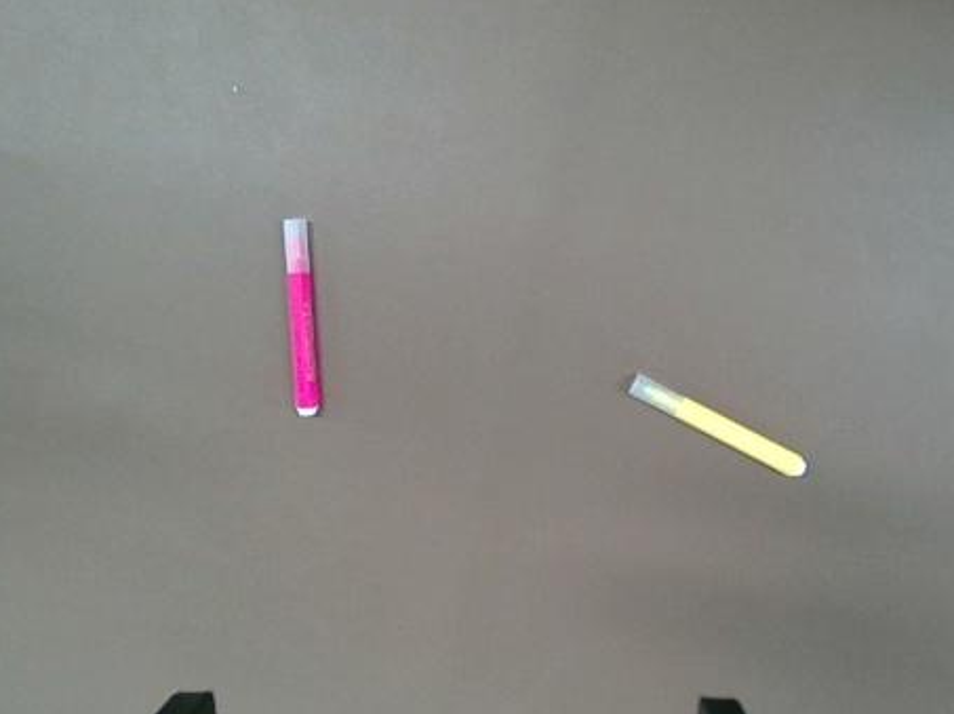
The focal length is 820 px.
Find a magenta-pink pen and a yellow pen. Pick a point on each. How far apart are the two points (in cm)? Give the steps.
Magenta-pink pen: at (293, 228), depth ≈ 53.8 cm
Yellow pen: at (653, 394), depth ≈ 55.4 cm
Difference across the image ≈ 26.4 cm
Depth difference = 55.4 - 53.8 = 1.6 cm
Total distance = sqrt(difference across the image^2 + depth difference^2) = sqrt(26.4^2 + 1.6^2) = 26.4 cm
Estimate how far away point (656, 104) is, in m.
0.520
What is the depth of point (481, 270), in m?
0.546
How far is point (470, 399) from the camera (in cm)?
56.4
